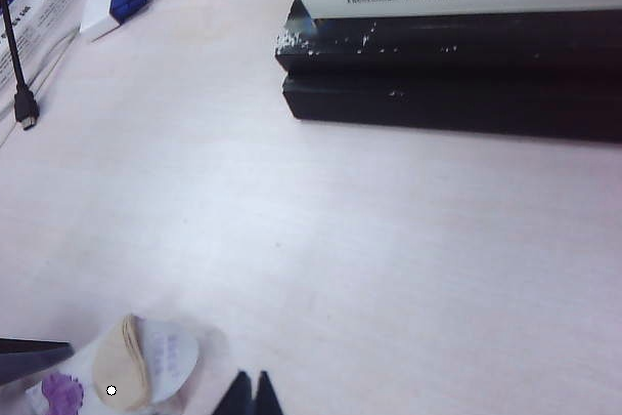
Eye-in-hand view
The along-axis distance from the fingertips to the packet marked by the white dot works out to 8 cm.
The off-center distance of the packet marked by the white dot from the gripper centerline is 8 cm left.
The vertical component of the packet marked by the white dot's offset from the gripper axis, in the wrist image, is 12 cm down.
